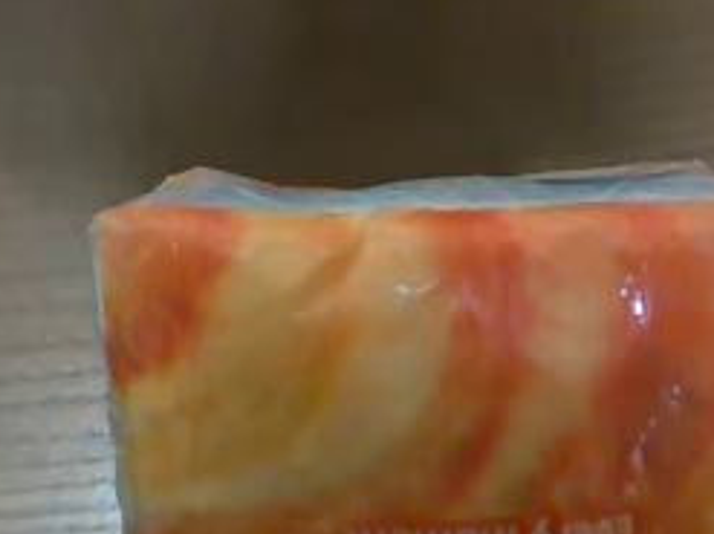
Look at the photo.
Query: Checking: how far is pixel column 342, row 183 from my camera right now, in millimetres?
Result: 148 millimetres.
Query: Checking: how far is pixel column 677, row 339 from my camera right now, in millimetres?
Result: 63 millimetres.
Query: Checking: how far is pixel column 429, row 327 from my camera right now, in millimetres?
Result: 63 millimetres.
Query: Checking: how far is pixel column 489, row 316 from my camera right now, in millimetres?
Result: 63 millimetres.
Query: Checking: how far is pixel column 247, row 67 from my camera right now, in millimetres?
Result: 146 millimetres.
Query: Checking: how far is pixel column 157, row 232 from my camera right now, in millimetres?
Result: 64 millimetres.
